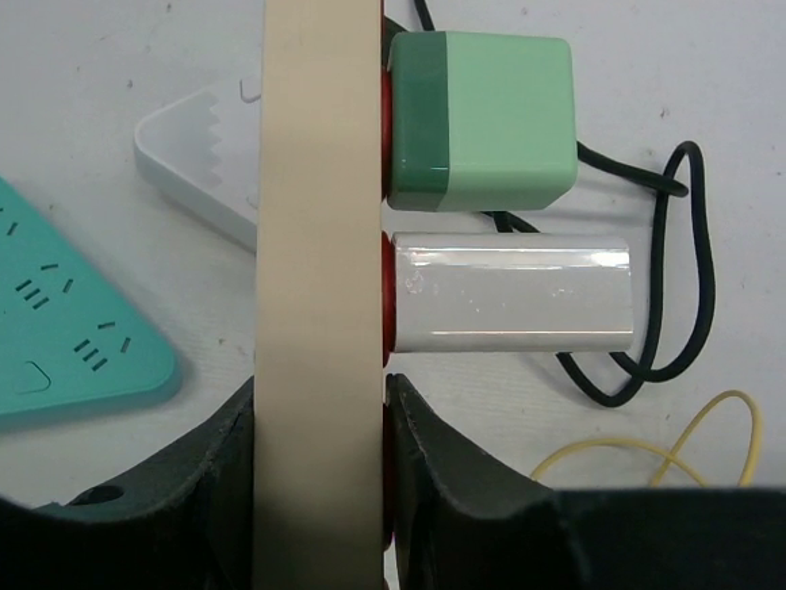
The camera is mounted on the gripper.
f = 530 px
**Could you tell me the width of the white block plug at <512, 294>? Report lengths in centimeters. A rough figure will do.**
3 cm

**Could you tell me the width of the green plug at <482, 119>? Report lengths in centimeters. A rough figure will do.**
5 cm

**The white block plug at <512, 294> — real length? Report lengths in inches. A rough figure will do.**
2 in

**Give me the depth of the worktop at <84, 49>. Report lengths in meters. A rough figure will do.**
0.32 m

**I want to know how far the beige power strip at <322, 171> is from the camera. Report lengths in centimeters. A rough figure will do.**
13 cm

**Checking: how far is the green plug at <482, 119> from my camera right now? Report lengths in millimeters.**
131 mm

